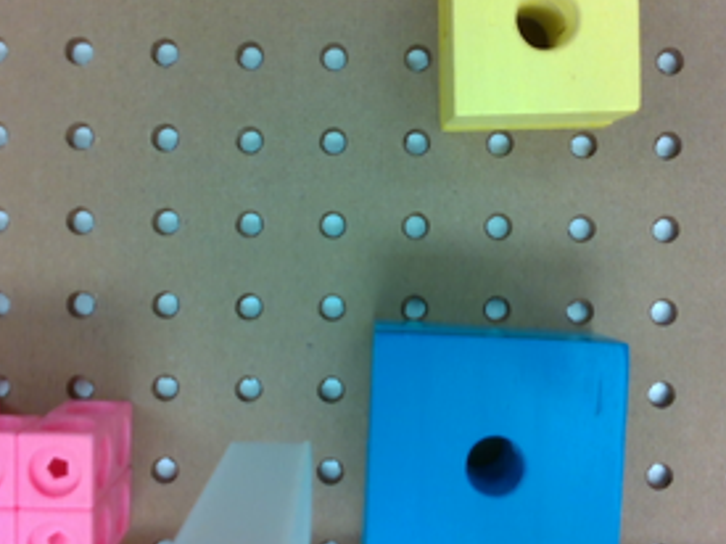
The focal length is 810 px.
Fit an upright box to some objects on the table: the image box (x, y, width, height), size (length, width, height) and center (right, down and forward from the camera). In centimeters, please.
1. pink plastic cube: [18, 401, 114, 109], [2.1, 2.1, 3.9], [-7.8, 4.9, 22.7] cm

